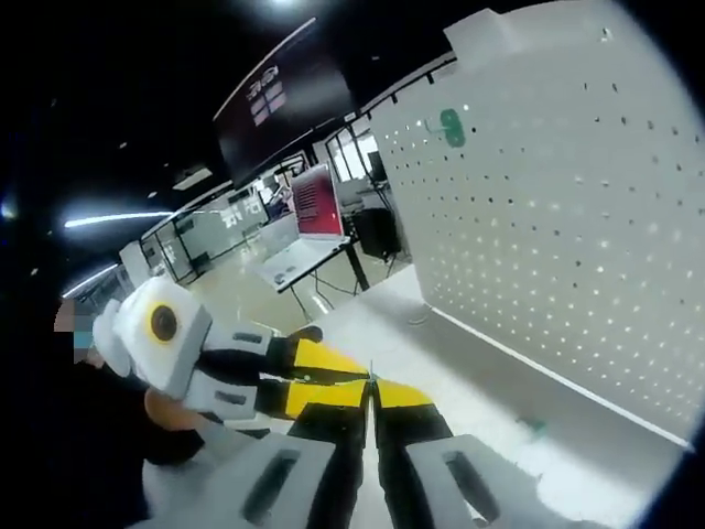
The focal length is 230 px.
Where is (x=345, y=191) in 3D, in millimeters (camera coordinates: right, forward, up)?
(-352, 3841, 1357)

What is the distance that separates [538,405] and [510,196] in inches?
10.11

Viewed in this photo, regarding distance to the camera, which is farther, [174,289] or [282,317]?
[282,317]

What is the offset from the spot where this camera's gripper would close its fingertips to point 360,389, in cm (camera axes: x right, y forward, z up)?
(-1.3, -3.8, 0.4)

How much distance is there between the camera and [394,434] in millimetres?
60

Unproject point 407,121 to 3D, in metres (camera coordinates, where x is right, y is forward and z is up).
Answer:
(0.054, 0.257, 0.194)

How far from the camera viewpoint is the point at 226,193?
4.94 m

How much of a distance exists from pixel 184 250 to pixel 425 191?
656.3cm

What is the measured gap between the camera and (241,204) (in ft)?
16.88

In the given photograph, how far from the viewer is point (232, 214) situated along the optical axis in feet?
16.73

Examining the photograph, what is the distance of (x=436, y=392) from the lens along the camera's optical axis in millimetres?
288

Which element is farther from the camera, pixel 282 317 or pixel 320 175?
pixel 282 317

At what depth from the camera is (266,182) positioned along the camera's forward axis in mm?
5093

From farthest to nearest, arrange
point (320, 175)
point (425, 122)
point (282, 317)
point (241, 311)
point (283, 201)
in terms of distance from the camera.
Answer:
point (283, 201), point (241, 311), point (282, 317), point (320, 175), point (425, 122)

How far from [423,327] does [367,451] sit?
9.81 inches

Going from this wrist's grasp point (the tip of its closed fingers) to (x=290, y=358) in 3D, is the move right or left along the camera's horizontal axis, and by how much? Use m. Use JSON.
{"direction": "left", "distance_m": 0.059}

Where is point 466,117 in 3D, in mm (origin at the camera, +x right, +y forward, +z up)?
(102, 183, 155)

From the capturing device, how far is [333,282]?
2.67 metres

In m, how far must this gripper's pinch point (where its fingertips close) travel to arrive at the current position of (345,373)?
0.02

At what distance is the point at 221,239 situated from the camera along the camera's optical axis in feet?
16.76

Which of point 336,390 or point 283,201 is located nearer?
point 336,390

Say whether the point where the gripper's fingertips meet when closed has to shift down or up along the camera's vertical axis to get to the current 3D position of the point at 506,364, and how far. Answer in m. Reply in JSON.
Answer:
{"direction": "down", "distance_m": 0.084}

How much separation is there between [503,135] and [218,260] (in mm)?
6434

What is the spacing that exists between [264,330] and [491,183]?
24.8 centimetres

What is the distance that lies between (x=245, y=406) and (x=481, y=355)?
1.079 feet

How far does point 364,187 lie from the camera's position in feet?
10.62

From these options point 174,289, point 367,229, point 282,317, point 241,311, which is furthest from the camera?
point 241,311
